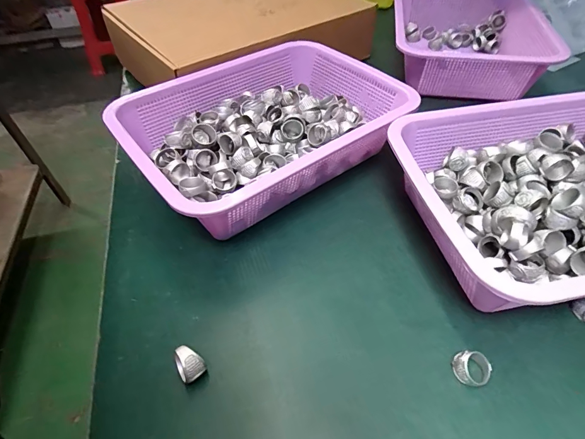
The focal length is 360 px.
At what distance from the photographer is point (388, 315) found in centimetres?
31.5

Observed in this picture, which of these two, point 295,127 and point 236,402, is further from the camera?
point 295,127

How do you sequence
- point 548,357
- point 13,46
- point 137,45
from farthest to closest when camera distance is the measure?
point 13,46 > point 137,45 > point 548,357

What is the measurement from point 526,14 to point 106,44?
156.7 cm

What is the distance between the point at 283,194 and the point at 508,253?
0.21 meters

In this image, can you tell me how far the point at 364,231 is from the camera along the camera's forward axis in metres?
0.38

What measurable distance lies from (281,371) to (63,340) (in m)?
0.99

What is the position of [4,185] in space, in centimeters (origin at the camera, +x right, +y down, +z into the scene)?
(-85.4, -10.2, 106.0)

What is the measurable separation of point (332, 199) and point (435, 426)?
23.3 cm

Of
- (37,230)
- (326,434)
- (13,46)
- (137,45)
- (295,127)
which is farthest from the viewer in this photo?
(13,46)

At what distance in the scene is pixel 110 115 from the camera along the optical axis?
0.37 m

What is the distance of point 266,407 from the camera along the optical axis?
26.6 cm

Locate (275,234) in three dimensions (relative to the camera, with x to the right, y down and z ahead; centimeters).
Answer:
(-1.8, 1.6, 36.7)

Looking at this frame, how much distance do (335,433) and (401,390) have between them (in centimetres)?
5.9

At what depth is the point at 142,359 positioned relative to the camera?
0.29 meters

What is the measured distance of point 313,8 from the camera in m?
0.54

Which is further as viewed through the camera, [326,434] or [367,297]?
[367,297]

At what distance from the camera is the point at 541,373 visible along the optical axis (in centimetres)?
27.8

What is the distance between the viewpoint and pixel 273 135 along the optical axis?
41.9cm

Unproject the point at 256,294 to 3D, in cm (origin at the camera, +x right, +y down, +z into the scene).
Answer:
(-3.3, 6.8, 32.6)

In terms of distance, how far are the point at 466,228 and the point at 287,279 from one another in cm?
17.9

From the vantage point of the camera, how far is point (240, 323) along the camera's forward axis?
0.31 meters

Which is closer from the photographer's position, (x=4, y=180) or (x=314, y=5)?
(x=314, y=5)
